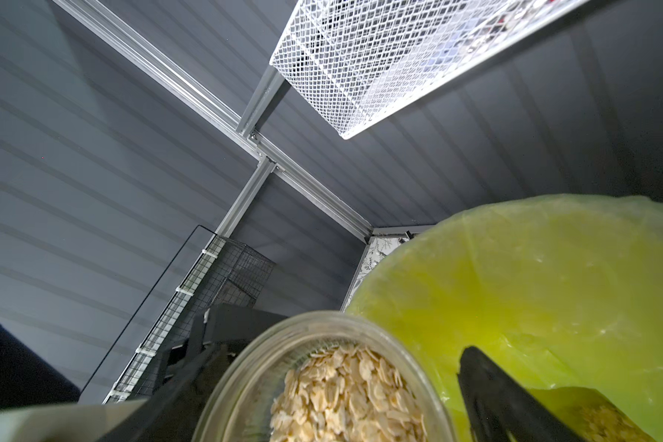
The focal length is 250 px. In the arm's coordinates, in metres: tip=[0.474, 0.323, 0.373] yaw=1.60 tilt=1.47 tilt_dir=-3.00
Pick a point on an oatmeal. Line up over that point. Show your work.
Oatmeal: at (348, 394)
Spot straight below the gripper: (347, 361)
Error right in the image ≈ -0.007 m
Error up in the image ≈ -0.007 m
Image right, in the arm's axes = (cos(yaw), sin(yaw)) = (cos(1.60), sin(1.60)) = (-0.029, 1.000)
Image up, in the arm's axes = (-sin(yaw), cos(yaw)) = (-1.000, -0.029)
Move = error right · image right + error up · image up = -0.007 · (-0.029, 1.000) + (-0.007) · (-1.000, -0.029) = (0.007, -0.007) m
New position = tip + move = (0.474, 0.323) + (0.007, -0.007) = (0.481, 0.316) m
Length of the move = √(0.007² + (-0.007)²) = 0.010 m
Already lined up (within 0.02 m)? 0.010 < 0.02, so yes
